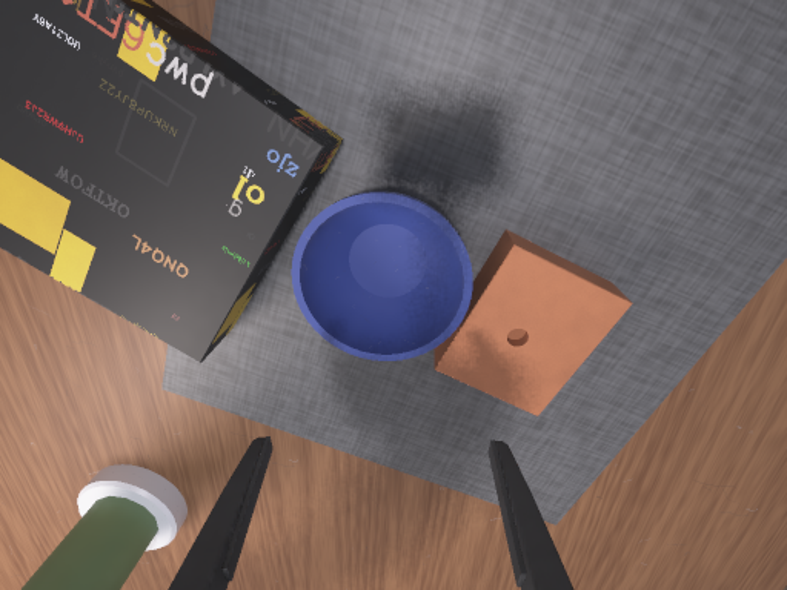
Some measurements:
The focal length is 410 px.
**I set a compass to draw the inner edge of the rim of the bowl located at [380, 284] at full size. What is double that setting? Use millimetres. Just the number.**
89

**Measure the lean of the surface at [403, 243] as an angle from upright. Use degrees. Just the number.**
90

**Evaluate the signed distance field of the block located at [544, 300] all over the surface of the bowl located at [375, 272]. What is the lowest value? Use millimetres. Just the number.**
6

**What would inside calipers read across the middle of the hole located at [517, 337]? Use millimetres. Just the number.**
12

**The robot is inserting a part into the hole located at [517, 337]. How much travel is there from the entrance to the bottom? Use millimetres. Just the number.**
8

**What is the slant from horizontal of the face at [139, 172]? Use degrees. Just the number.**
0

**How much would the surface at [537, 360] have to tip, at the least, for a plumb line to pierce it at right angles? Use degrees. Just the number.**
0

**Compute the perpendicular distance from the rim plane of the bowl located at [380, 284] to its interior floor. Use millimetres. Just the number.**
35

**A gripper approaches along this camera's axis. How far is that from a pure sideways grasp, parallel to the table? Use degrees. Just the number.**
65

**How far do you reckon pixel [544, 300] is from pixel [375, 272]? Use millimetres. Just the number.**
101

